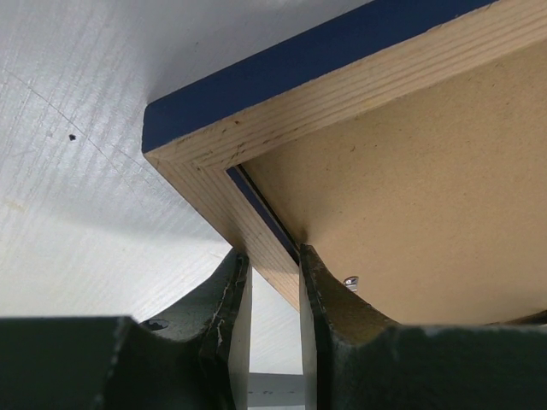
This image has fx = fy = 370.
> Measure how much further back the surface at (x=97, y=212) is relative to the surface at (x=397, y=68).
4.9cm, approximately.
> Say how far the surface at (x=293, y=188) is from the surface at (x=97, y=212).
Around 7.2cm.
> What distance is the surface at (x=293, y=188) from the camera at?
About 12.6cm.
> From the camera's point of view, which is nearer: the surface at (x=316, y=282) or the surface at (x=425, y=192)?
The surface at (x=316, y=282) is closer.
